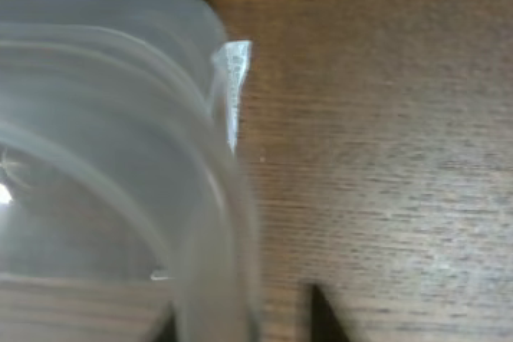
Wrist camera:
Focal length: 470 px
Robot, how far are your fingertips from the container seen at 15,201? The gap is 0.110m.
